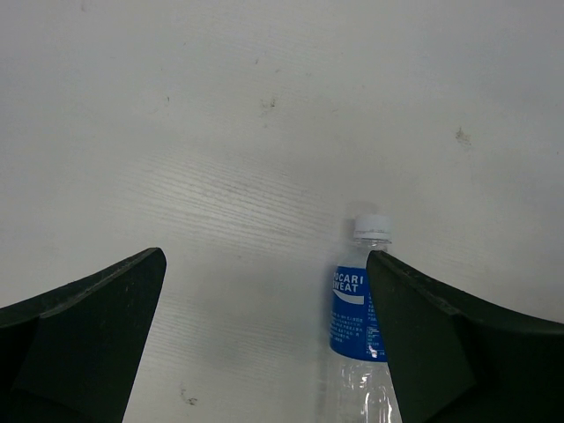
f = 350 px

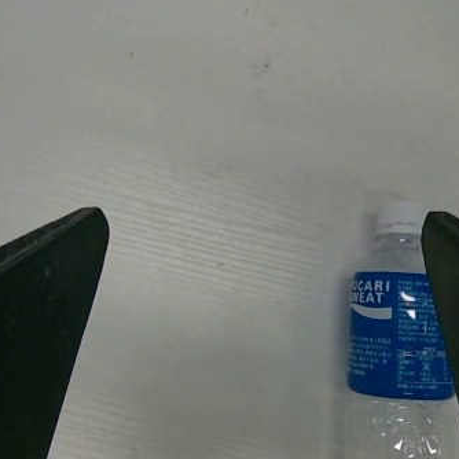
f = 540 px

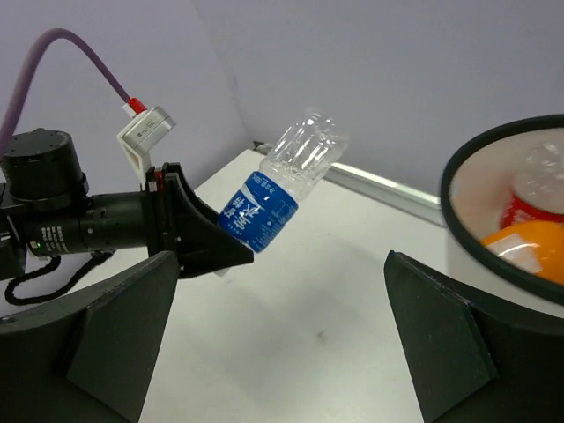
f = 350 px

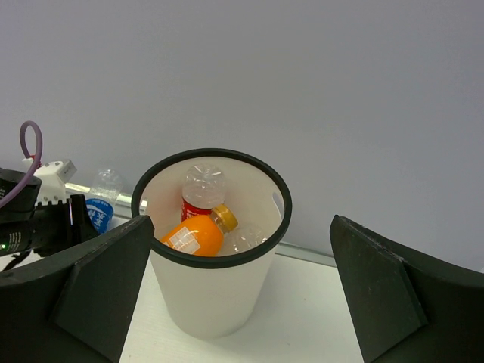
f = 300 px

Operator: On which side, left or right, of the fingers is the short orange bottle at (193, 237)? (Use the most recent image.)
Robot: left
